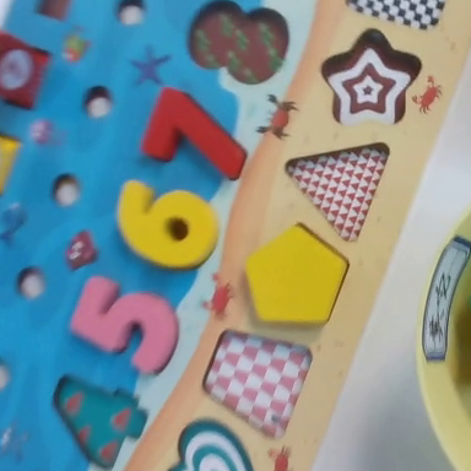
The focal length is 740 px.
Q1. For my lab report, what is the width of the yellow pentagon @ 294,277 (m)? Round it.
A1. ~0.03 meters

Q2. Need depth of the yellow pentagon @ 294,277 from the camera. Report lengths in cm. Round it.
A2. ~26 centimeters

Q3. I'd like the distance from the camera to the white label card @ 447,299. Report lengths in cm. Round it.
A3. ~23 centimeters

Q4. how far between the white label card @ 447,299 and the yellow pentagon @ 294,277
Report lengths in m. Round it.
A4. ~0.05 meters

